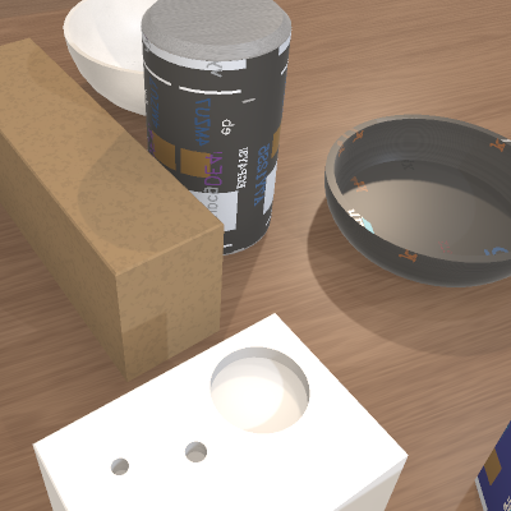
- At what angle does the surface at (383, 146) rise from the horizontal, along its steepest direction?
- about 69 deg
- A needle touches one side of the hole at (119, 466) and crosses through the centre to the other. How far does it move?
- about 0.2 inches
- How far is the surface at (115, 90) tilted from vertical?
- about 20 deg
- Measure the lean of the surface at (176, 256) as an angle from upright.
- about 0 deg
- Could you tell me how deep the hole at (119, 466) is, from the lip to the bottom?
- about 0.3 inches
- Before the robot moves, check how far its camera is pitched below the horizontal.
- about 46 deg
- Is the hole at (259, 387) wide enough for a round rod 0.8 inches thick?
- yes
